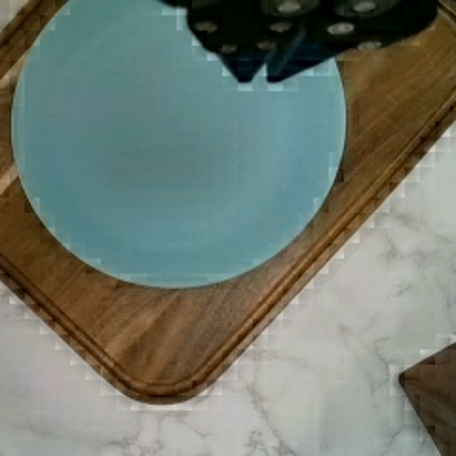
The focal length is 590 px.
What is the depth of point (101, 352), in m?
0.467
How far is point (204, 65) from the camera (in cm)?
46.1
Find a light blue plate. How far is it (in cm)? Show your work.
Position in the image: (175, 162)
Opposite edges: (15, 96), (320, 204)
Size in the image = √((320 - 15)² + (204 - 96)²) = 324 px
Real size ≈ 24.8 cm
Depth = focal length × real size / size in the image = 590 × 24.8 / 324 = 45.2 cm
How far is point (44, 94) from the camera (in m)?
0.465
